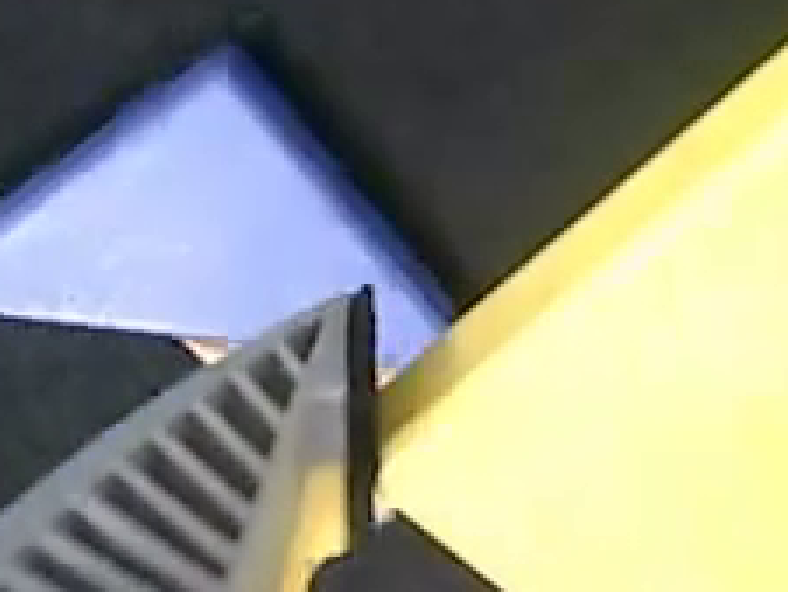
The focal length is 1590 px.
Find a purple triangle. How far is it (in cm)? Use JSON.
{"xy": [176, 215], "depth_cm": 16.8}
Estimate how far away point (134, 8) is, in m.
0.166
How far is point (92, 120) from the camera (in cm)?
17.3
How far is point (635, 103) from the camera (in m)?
0.173
